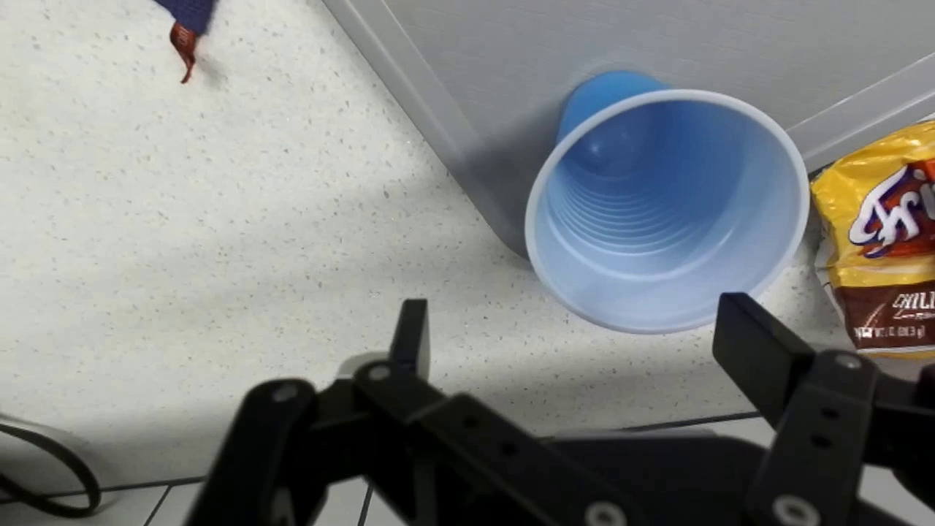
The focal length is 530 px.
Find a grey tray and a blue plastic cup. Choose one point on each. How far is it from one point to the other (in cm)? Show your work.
Grey tray: pixel (478, 61), depth ~ 27.3 cm
Blue plastic cup: pixel (667, 209), depth ~ 25.6 cm
Offset in the image plane ~ 11.9 cm
Depth offset = 27.3 - 25.6 = 1.7 cm
Total distance = sqrt(offset in the image plane**2 + depth offset**2) = sqrt(11.9**2 + 1.7**2) = 12.0 cm
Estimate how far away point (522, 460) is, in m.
0.08
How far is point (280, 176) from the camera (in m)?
0.32
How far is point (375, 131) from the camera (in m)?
0.30
